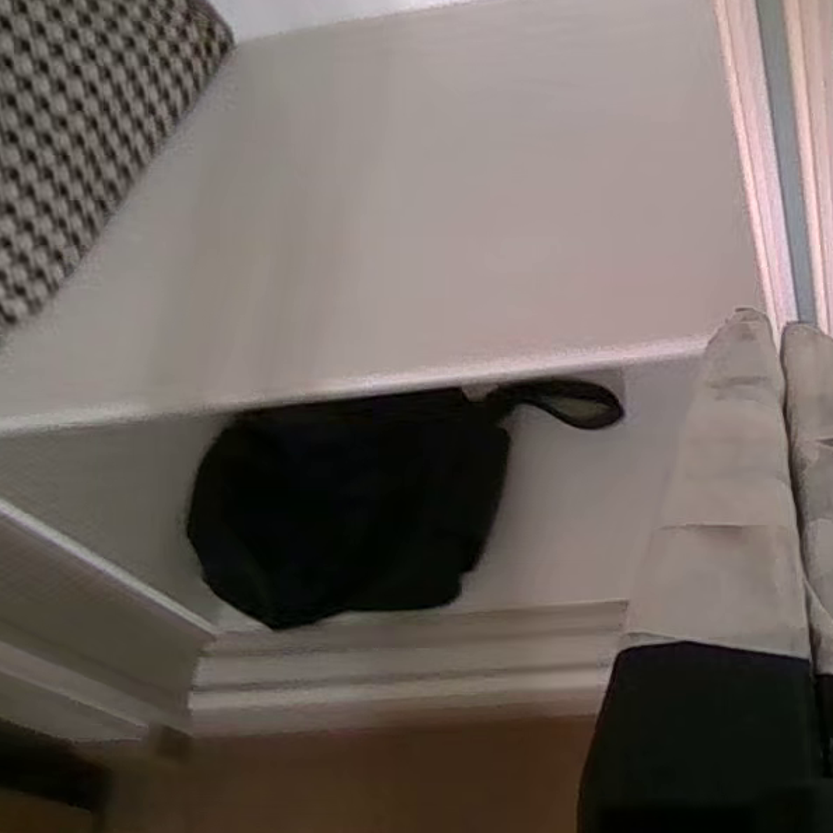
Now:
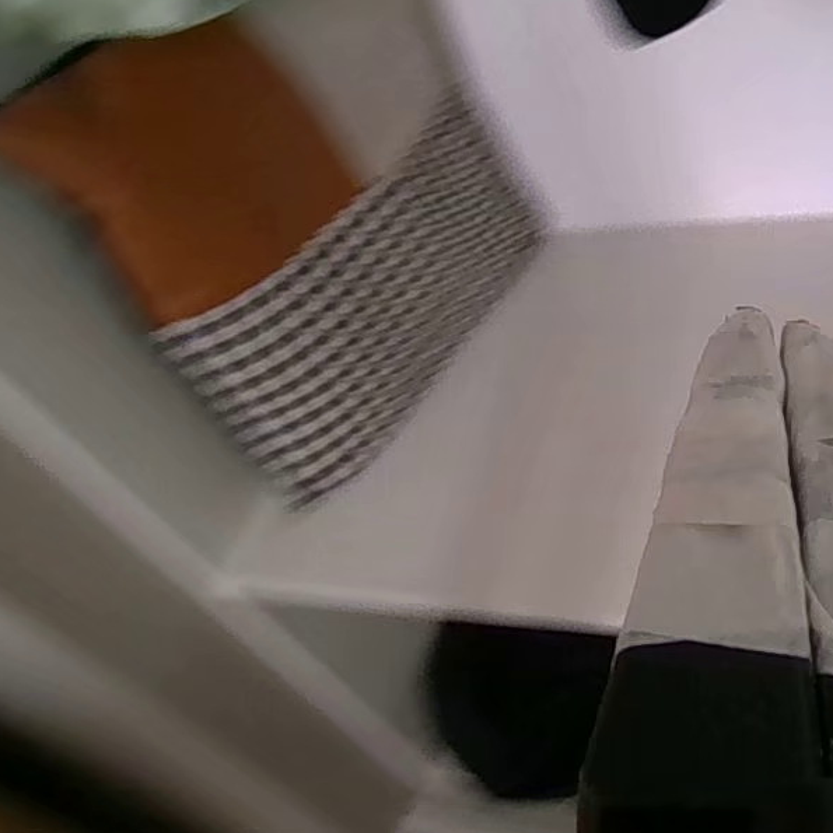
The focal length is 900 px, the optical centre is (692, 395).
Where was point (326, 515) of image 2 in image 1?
[20, 342]
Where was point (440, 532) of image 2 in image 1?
[147, 338]
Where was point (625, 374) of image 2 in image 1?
[327, 163]
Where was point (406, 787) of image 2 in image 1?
[202, 629]
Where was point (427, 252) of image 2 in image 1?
[78, 53]
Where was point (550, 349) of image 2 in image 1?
[248, 152]
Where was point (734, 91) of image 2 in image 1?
out of view
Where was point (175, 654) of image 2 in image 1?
out of view
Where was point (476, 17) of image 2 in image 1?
out of view
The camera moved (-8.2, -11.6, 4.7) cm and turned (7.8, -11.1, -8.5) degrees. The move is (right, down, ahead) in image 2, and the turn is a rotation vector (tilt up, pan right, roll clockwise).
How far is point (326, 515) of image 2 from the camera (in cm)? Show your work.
Same point in image 1: (20, 342)
Lens distortion: too large to triangulate
Depth by eye ~ 81.2 cm
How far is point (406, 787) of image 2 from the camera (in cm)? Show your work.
Same point in image 1: (202, 629)
Lens distortion: small
Without the rotation = (202, 629) rotated by (-7.8, 11.1, 8.5) degrees = (359, 678)
Shift in y = 678 - 787 = -109 px
Pixels from centre = 678 - 395 = 283 px
Depth = (focal length * move down - pixels from centre * move ahead) / shift = (900 * (-11.6) - 283 * 4.7) / (-109) = (-10440 - 1330.1) / (-109) = -11770.1 / (-109) = 108.0 cm
